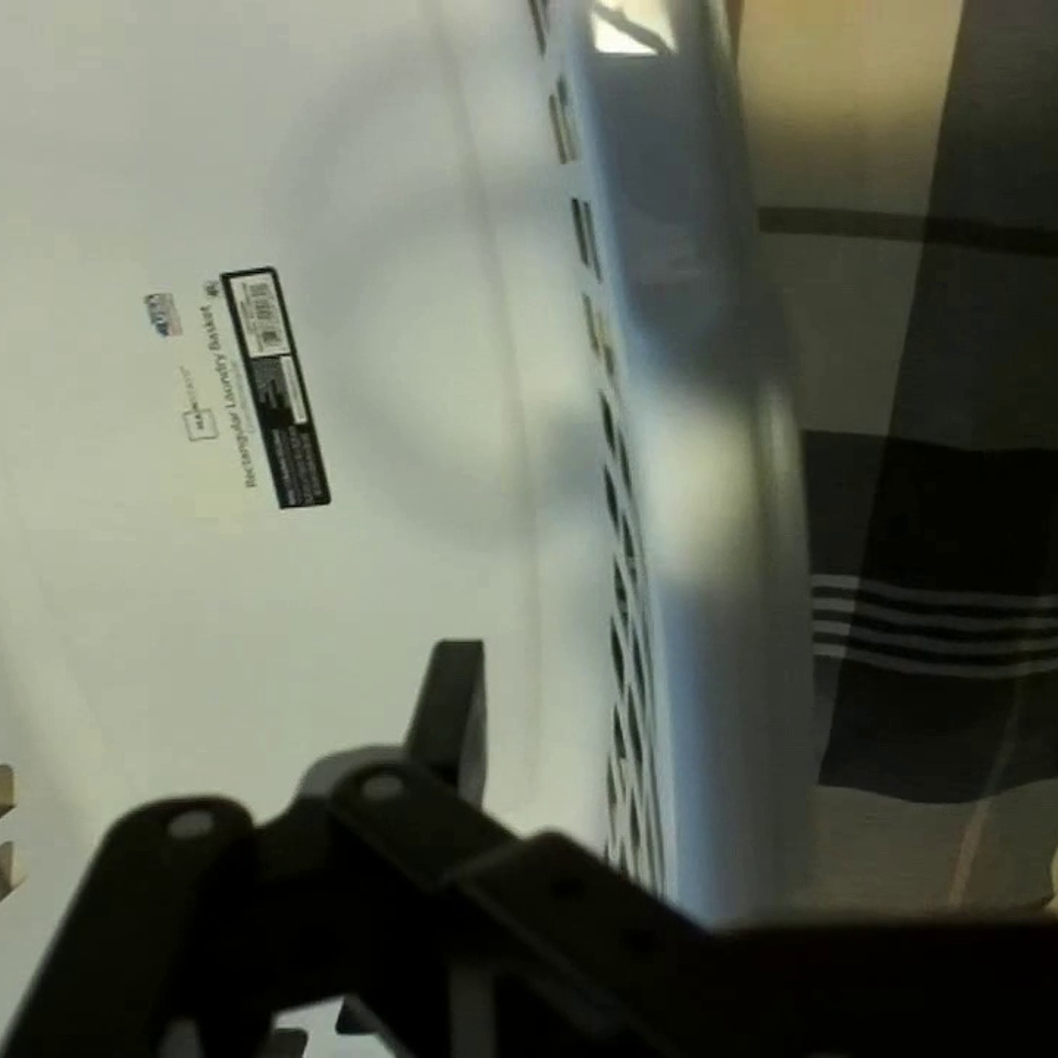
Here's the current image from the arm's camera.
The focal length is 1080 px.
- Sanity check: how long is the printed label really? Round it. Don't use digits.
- eight centimetres
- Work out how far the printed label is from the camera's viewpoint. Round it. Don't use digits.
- forty-four centimetres
